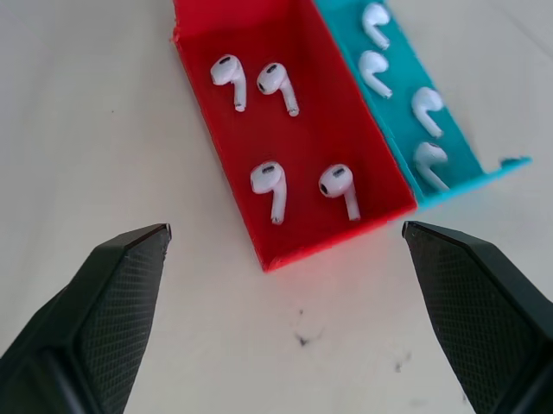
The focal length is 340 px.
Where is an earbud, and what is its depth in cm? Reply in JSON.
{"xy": [337, 180], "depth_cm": 21.6}
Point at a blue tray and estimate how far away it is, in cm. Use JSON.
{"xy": [463, 174], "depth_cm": 24.9}
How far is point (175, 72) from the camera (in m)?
0.251
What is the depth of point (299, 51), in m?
0.259
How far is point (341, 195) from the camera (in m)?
0.226
